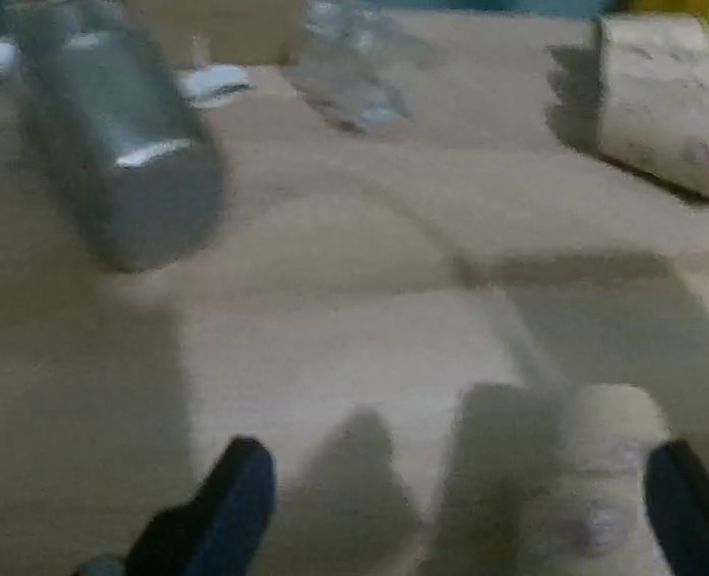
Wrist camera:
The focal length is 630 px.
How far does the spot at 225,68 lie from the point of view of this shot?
~39.3 centimeters.
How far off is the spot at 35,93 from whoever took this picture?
~27.8 centimeters.
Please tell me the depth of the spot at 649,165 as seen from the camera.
~33.4 centimeters.
